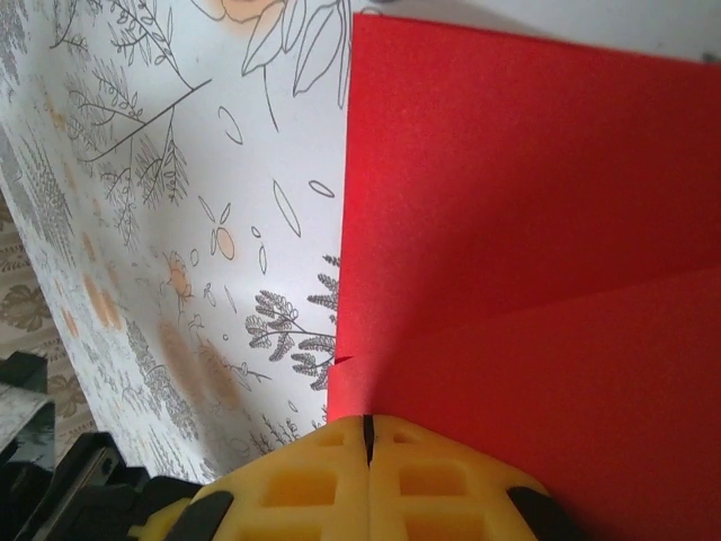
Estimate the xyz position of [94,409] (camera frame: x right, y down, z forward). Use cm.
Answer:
(-35.6, 18.4, 57.5)

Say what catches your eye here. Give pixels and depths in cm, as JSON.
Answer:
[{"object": "paper", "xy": [507, 203], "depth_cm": 5.6}]

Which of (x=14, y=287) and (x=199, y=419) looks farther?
(x=14, y=287)

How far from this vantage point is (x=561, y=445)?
6.2 cm

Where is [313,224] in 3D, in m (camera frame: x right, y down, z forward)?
(-0.010, -0.009, 0.088)

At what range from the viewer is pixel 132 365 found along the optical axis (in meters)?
0.278

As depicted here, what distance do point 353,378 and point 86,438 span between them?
0.445 ft

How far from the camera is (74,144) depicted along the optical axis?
0.676ft

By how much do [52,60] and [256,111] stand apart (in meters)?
0.159

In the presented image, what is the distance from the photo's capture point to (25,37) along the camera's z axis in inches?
8.23

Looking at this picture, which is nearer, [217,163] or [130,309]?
[217,163]

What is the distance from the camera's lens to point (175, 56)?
108 millimetres

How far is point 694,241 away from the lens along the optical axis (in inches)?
1.75

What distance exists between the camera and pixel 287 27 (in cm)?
7.5

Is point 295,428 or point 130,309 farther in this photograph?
point 130,309

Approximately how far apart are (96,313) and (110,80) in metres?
0.223

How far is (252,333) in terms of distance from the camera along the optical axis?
126 mm

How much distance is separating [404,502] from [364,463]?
0.012m
